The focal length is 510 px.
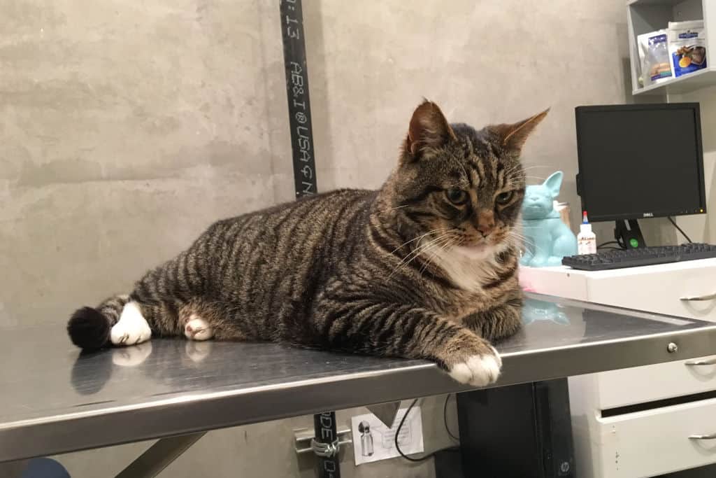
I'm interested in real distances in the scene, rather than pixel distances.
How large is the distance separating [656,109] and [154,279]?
1860 mm

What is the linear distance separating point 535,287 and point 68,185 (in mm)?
1542

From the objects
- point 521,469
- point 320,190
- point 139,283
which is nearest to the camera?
point 139,283

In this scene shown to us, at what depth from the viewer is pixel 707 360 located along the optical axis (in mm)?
1482

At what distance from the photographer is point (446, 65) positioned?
1.96m

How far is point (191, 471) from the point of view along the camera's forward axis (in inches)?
66.3

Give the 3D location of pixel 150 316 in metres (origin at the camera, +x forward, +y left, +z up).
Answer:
(1.18, 0.48, -0.18)

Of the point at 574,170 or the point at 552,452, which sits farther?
the point at 574,170

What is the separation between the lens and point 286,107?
178cm

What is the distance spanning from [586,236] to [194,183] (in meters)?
1.38

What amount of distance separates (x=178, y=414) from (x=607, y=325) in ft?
2.37

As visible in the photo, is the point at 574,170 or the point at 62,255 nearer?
the point at 62,255

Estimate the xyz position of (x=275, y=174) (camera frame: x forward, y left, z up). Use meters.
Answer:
(1.78, 0.29, 0.23)

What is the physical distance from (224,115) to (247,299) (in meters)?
0.85

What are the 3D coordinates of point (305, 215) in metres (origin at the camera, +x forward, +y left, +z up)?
(1.25, 0.13, 0.06)

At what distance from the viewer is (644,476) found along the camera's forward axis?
4.84 feet

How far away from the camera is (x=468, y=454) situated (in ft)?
5.98

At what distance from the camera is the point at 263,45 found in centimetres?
176

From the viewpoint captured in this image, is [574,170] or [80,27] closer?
[80,27]

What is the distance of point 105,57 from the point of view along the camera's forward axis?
163 cm

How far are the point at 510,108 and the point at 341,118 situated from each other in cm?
70

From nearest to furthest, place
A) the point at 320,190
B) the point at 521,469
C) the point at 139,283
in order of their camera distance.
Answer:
the point at 139,283 → the point at 521,469 → the point at 320,190

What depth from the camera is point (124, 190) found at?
1656 millimetres
